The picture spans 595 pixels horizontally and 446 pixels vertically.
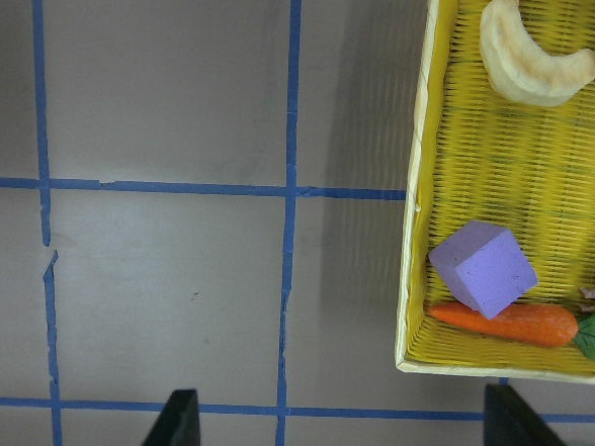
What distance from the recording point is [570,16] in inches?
17.42

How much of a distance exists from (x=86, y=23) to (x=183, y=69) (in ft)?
0.331

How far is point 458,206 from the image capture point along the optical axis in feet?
1.544

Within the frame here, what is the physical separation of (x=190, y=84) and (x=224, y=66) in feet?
0.122

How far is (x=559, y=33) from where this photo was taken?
0.444 meters

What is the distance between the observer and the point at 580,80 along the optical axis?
421 millimetres

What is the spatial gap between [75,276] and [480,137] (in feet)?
1.443

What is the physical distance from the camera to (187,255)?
49.3 cm

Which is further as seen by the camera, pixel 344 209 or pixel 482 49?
pixel 344 209

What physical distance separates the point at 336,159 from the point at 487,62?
0.163 metres

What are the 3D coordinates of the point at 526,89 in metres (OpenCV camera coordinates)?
(0.200, -0.117, 0.409)

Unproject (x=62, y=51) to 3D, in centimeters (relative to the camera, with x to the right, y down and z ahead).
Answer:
(-22.8, -16.7, 45.9)

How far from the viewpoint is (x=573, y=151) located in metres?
0.464

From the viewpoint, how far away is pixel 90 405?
0.524m

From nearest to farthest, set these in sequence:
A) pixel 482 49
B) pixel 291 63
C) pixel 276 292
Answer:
pixel 482 49, pixel 291 63, pixel 276 292

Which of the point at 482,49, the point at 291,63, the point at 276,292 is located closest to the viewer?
the point at 482,49

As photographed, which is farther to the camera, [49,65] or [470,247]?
[49,65]

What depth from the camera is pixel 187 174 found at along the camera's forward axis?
47.8cm

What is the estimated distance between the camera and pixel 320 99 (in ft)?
1.523

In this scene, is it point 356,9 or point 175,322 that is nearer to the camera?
point 356,9

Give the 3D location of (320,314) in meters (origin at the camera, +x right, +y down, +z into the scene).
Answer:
(0.024, 0.098, 0.502)

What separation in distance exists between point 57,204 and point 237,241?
0.618ft

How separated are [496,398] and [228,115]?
38.9cm
